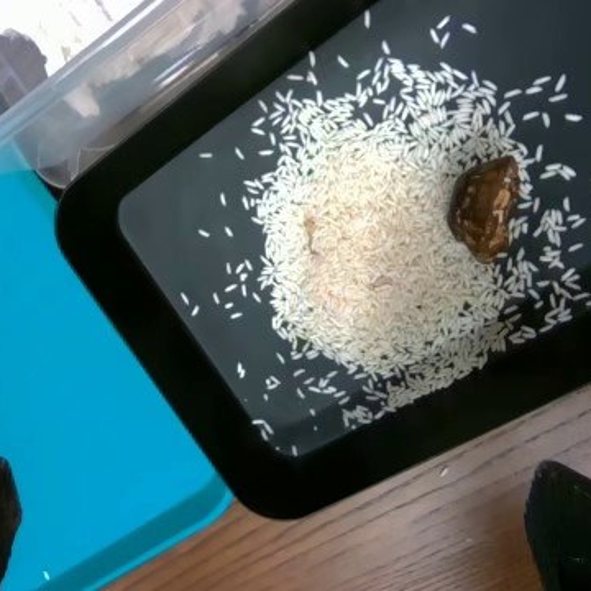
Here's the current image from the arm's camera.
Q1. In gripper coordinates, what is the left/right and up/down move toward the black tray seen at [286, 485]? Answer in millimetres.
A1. right 8 millimetres, down 133 millimetres

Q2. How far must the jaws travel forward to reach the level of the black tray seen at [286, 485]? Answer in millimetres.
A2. 138 millimetres

